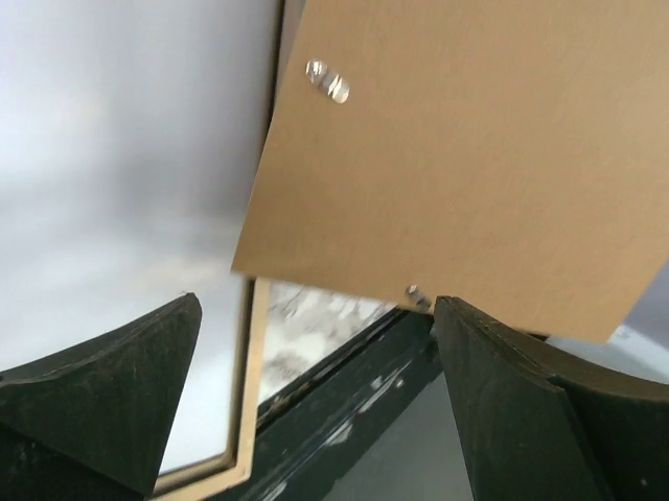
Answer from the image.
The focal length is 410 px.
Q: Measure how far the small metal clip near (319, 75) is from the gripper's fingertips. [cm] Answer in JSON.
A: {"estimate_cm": 10.9}
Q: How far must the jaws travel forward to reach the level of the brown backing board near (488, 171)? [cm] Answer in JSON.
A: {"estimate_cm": 10.2}
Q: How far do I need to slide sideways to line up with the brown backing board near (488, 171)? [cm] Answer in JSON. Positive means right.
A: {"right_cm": 9.1}
